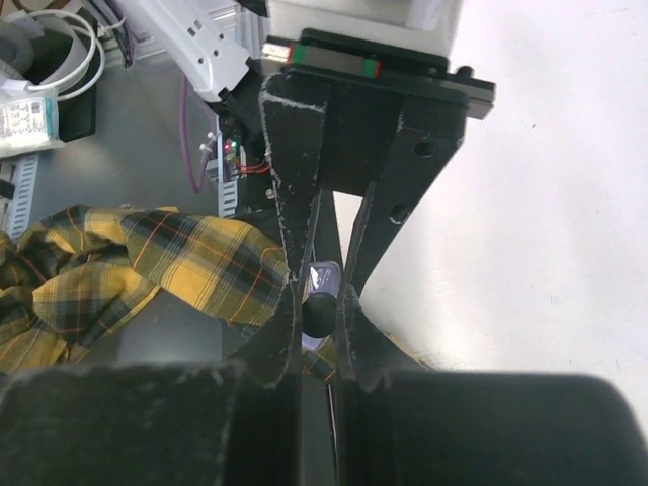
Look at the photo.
In the comparison between the spot at (619, 252) and the spot at (429, 82), the closer to the camera is the spot at (429, 82).
In camera coordinates, the spot at (428, 215) has a depth of 49.8 centimetres.
For the spot at (504, 33) versus the spot at (353, 157), closer to the camera is the spot at (353, 157).
Looking through the camera, the spot at (457, 248) is about 47.6 centimetres away.
The camera depth at the spot at (437, 78) is 13.2 centimetres.
Measured point to point, the spot at (504, 33) and the spot at (457, 248) are 33.4 centimetres apart.
